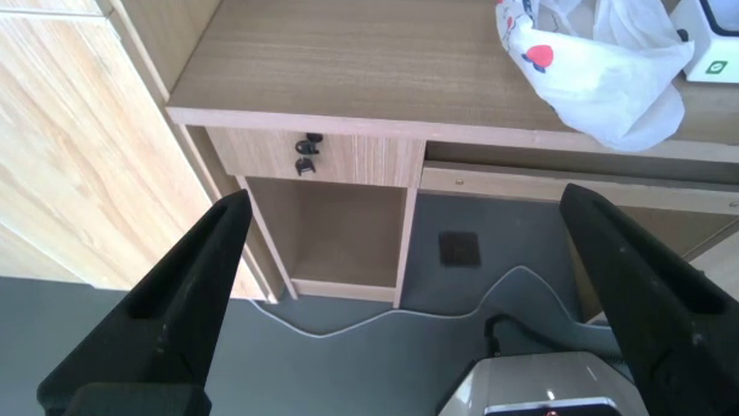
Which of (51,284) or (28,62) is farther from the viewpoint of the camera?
(51,284)

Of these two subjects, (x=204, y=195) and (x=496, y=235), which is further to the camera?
(x=496, y=235)

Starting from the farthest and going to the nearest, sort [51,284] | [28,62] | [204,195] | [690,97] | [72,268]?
[51,284]
[72,268]
[204,195]
[690,97]
[28,62]

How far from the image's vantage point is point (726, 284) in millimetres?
785

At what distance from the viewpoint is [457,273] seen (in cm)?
115.2

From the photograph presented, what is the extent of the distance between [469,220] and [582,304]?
0.385 metres

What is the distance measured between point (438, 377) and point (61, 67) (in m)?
0.945

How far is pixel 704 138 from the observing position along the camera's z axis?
0.472m

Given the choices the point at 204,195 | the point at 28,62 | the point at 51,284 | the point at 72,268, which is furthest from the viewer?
the point at 51,284

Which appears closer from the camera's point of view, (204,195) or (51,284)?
(204,195)

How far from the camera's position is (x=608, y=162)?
56.4cm

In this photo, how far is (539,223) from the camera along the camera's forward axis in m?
1.251

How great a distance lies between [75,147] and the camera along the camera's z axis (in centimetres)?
57.1

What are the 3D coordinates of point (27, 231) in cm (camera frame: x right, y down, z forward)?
(-68.8, 4.7, 80.1)

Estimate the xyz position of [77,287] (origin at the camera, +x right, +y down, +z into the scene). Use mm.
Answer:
(-833, 227, 1132)

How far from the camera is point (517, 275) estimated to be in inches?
45.15

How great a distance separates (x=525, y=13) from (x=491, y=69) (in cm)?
11.9

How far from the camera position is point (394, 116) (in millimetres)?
483

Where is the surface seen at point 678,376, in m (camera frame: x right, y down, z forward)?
(0.062, 0.034, 0.081)

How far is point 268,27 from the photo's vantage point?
584 millimetres

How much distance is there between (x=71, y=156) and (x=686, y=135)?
81.5 cm

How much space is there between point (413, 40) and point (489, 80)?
0.125 metres

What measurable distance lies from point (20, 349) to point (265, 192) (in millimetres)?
863
